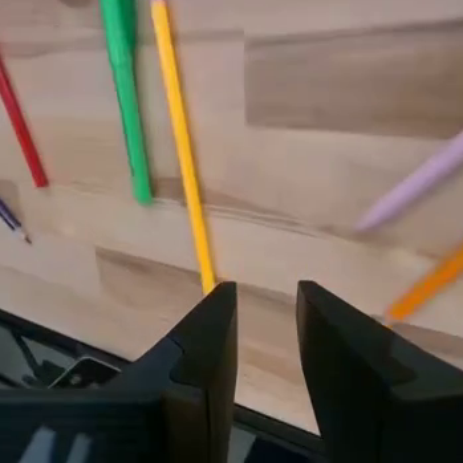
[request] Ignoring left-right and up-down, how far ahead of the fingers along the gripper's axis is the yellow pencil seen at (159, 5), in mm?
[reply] 132 mm
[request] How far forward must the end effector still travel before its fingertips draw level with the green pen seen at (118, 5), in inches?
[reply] 5.4 in
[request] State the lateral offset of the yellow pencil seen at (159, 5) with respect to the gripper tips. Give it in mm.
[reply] left by 44 mm
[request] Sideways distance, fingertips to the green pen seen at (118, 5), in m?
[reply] left by 0.066 m
